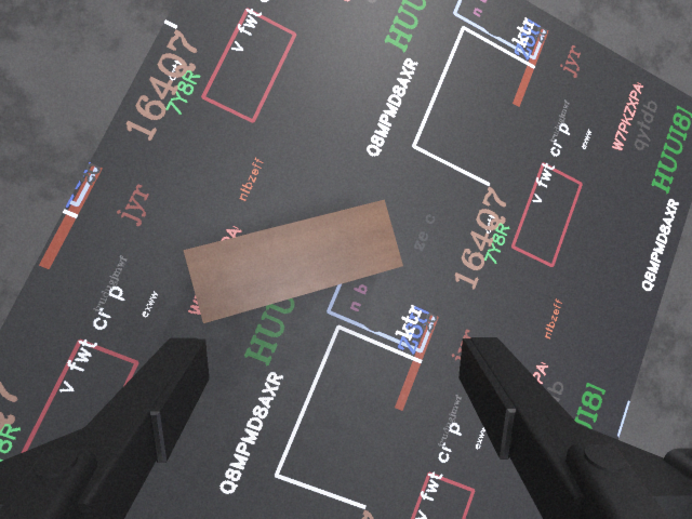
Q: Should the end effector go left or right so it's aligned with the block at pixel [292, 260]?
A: left
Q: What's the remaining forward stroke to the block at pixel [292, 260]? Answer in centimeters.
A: 8.3 cm
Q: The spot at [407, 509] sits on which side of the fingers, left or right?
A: right
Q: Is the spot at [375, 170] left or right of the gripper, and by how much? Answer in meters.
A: right 0.022 m
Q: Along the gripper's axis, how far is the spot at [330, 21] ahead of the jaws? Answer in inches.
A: 6.7 in
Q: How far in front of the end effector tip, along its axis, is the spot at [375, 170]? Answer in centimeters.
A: 14.6 cm
